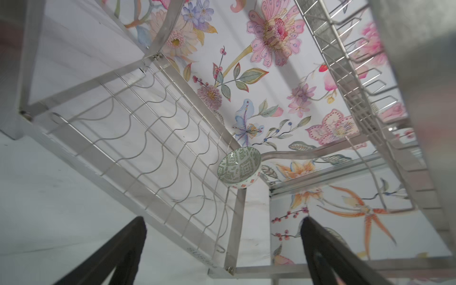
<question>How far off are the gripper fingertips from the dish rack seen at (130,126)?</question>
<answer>About 28.9 centimetres straight-line.</answer>
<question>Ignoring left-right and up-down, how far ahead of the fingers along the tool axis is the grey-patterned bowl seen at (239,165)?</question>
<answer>Roughly 31.1 centimetres.</answer>
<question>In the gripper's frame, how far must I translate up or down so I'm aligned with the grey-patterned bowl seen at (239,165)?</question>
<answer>It's 18.4 centimetres down in the gripper's frame.</answer>
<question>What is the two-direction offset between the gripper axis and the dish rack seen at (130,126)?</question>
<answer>It's 18.2 centimetres to the left and 3.4 centimetres down.</answer>
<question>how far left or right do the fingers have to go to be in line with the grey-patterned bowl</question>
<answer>It comes to 4.5 centimetres to the right.</answer>
